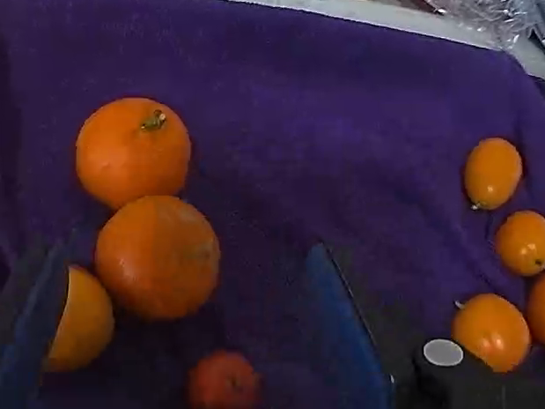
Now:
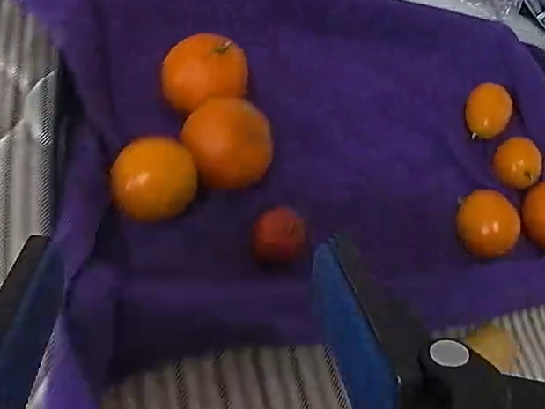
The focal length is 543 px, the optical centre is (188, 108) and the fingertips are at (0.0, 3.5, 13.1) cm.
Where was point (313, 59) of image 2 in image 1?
[280, 111]
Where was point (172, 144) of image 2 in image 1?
[80, 271]
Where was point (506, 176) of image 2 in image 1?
[513, 261]
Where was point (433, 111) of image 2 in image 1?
[426, 174]
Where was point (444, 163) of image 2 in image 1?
[439, 244]
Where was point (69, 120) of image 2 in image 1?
out of view
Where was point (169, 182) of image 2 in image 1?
[75, 326]
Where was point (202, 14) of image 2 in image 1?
[139, 55]
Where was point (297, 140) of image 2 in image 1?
[257, 225]
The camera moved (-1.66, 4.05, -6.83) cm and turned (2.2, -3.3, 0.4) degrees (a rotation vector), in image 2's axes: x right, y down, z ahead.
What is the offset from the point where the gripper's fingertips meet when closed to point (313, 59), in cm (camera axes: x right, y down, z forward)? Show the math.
Same point in image 1: (280, 111)
Lens distortion: small
Corrected for the turn = (280, 111) rotated by (-2.2, 3.3, -0.4) degrees = (313, 131)
Shift in y = 131 − 59 = 72 px
Pixels from centre = 131 − 108 = 23 px
Depth = (focal length × move down − pixels from centre × move ahead) ÷ shift = (543 × 4.05 − 23 × (-6.83)) ÷ 72 = (2199.15 − (-157.09)) ÷ 72 = 2356.24 ÷ 72 = 32.7 cm
Right of the camera ≈ 7.7 cm
Down from the camera ≈ -3.0 cm
Offset = (right, down, depth) − fingertips = (7.7, -3.0, 32.7) − (0.0, 3.5, 13.1) = (7.7, -6.5, 19.6) cm
Would the fingertips close on that exact spot? no
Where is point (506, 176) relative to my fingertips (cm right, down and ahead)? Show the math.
Same point in image 1: (513, 261)
Lens distortion: too large to triangulate
Estimated depth ≈ 27.4 cm
Right of the camera ≈ 18.5 cm
Down from the camera ≈ 4.0 cm
Offset = (right, down, depth) − fingertips = (18.5, 4.0, 27.4) − (0.0, 3.5, 13.1) = (18.5, 0.5, 14.3) cm
Would the fingertips close on that exact spot? no
